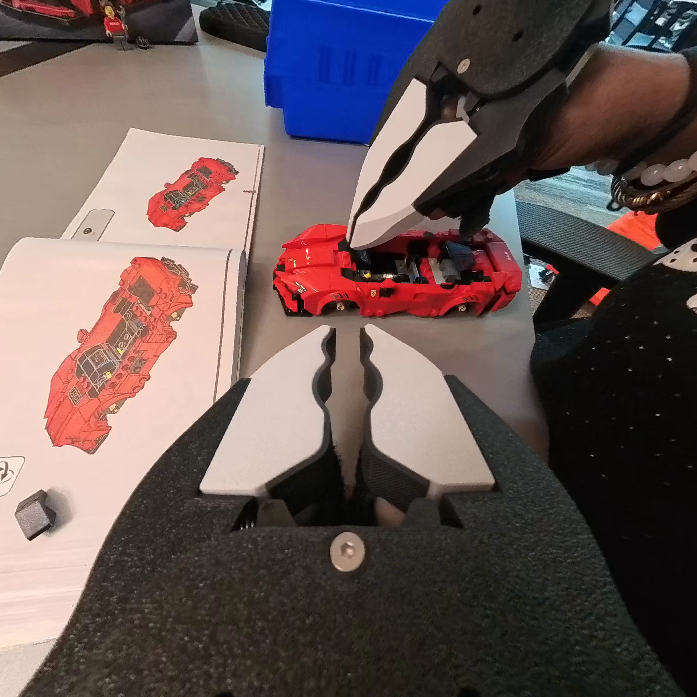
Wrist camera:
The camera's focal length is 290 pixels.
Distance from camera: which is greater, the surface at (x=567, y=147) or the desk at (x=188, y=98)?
I'd go with the desk at (x=188, y=98).
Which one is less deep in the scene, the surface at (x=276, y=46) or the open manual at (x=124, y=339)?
Looks like the open manual at (x=124, y=339).
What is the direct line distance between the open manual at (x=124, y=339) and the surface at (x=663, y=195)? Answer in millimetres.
My estimate is 318 mm.
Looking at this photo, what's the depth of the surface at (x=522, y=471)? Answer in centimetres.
6.6 cm from the camera.
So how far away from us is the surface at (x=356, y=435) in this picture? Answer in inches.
That's 6.4 in.
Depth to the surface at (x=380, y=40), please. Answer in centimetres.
The surface at (x=380, y=40) sits about 25.9 cm away.
